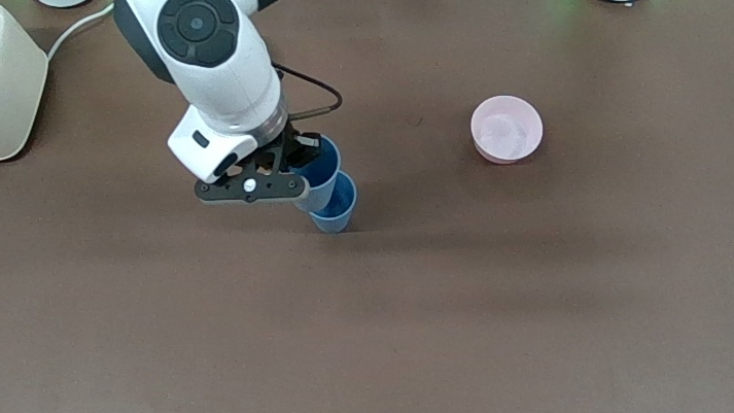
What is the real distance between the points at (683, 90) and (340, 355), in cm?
77.2
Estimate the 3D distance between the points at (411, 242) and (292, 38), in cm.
44.4
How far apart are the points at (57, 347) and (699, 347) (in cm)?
100.4
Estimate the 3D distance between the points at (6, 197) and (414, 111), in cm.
72.4
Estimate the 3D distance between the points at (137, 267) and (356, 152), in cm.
41.7
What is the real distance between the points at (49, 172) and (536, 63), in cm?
88.9
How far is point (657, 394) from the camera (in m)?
1.027
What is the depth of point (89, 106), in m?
1.226
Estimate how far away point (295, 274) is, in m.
1.108
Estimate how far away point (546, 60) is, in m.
1.237
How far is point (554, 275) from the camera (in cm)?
109.5
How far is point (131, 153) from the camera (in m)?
1.190
